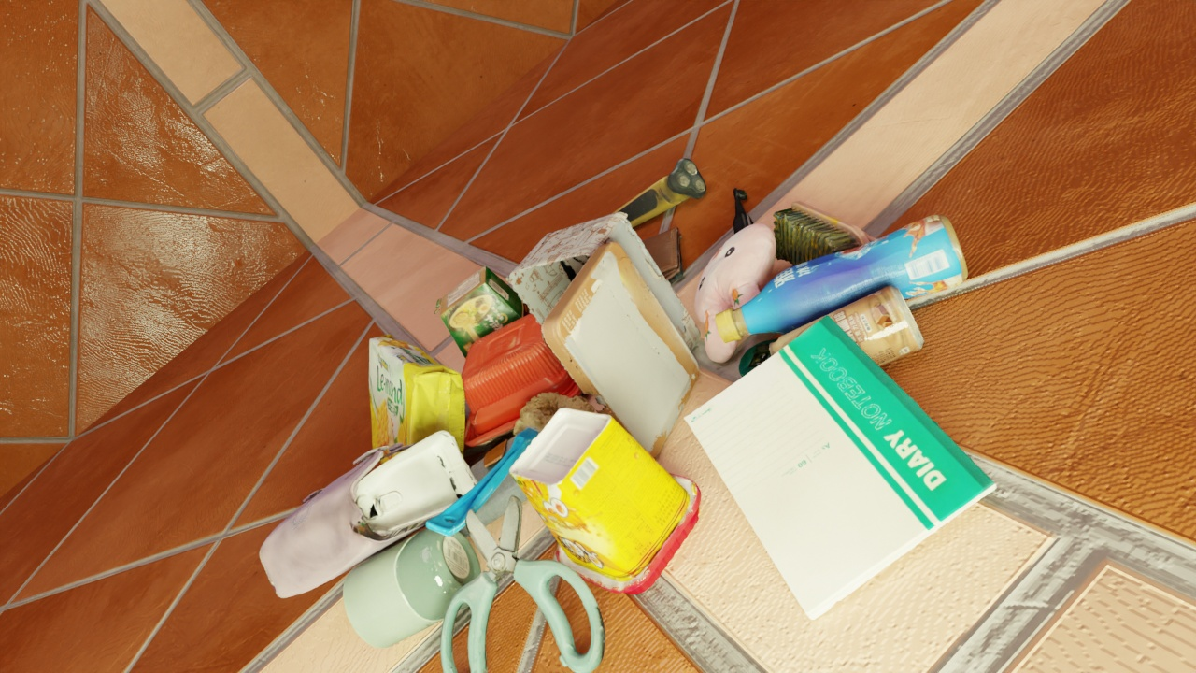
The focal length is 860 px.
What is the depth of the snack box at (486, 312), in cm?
118.2
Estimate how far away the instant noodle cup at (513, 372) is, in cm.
103.9
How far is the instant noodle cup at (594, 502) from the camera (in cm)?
70.7
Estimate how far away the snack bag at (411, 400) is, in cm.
104.1
